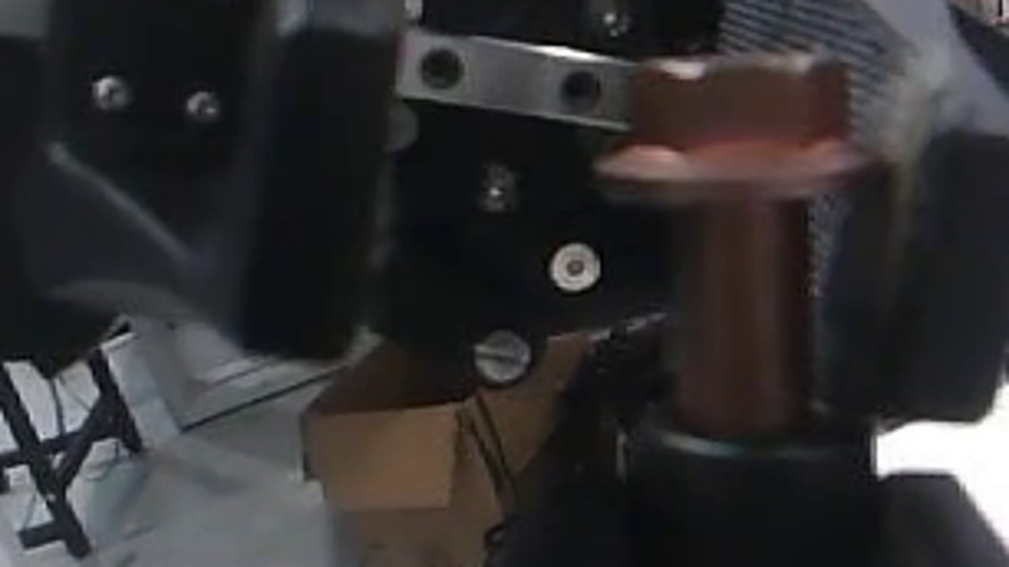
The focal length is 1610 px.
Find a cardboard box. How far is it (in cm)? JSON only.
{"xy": [403, 433], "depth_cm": 206.3}
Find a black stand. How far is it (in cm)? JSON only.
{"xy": [54, 459], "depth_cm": 262.8}
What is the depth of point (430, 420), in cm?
204.0
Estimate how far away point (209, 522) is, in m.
2.501
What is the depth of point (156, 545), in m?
2.478
